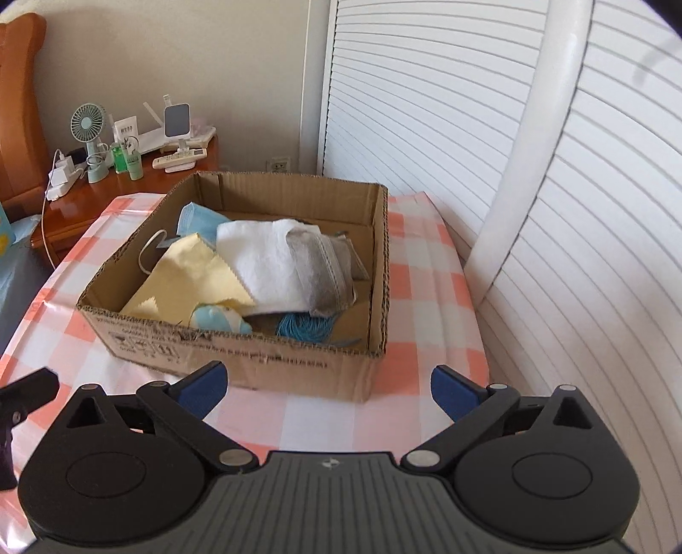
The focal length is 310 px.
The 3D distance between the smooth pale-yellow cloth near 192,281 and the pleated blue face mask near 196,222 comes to 5.9 cm.
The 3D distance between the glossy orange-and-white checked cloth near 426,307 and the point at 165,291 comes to 26.8 cm.
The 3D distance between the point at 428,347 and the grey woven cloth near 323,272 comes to 12.5 cm.
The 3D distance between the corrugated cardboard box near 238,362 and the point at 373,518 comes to 19.5 cm.
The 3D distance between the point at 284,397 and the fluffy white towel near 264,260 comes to 12.3 cm.
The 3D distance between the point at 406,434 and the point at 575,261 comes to 22.3 cm.
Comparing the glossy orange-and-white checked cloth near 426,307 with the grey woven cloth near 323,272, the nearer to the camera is the grey woven cloth.
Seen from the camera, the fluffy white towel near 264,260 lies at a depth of 28.3 cm.
